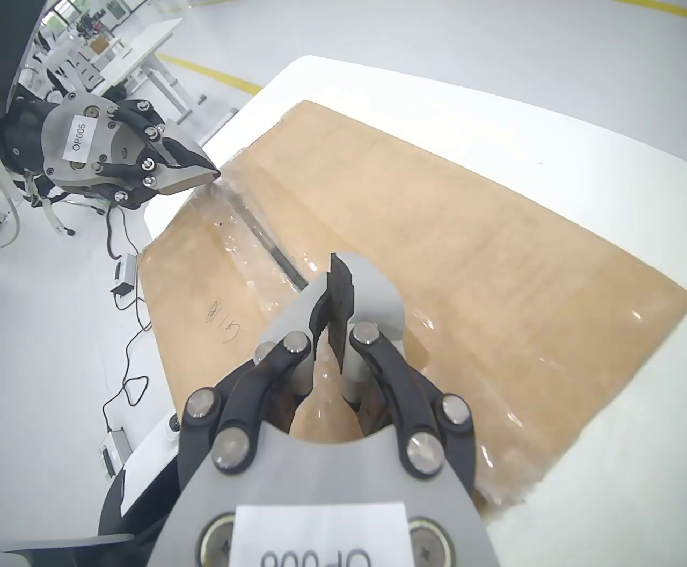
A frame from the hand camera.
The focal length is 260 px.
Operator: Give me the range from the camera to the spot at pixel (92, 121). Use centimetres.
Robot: 17.8
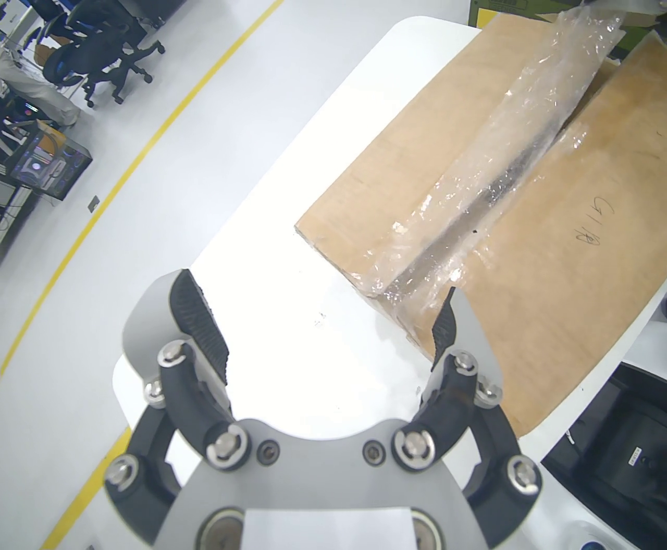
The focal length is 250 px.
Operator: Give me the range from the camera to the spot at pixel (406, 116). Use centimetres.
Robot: 23.0
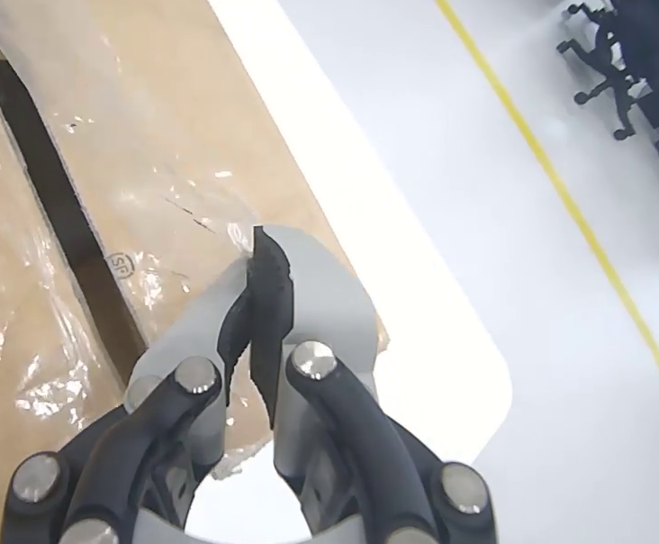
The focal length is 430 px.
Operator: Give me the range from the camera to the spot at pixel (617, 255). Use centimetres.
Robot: 223.9
